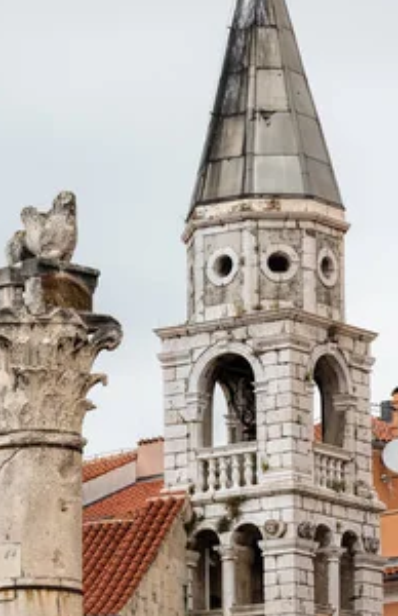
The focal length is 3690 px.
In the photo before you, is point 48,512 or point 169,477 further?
point 169,477

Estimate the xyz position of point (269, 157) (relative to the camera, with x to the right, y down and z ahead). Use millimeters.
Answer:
(968, -2062, 50630)

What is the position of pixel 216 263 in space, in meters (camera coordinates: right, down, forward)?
(0.24, -0.60, 50.64)

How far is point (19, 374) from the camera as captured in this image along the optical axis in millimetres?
30629

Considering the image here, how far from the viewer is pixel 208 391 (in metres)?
50.7

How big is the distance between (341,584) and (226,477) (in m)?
2.23

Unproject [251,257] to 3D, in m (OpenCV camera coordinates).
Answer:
(0.71, -0.68, 50.27)

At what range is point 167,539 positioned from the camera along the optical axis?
49.0 m

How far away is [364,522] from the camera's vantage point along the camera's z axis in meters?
50.7

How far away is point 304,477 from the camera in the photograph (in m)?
49.4

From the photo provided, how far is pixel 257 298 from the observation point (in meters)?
50.2

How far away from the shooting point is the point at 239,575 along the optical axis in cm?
4948

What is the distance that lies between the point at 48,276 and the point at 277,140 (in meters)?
19.9

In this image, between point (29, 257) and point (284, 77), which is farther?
point (284, 77)

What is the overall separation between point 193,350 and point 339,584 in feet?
12.3

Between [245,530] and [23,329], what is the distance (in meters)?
18.9

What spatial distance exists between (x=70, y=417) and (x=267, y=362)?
1931 cm

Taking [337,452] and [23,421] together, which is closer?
[23,421]

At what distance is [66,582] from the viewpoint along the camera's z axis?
30.1m

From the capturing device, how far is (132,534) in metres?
49.0

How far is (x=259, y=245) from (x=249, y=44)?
291cm
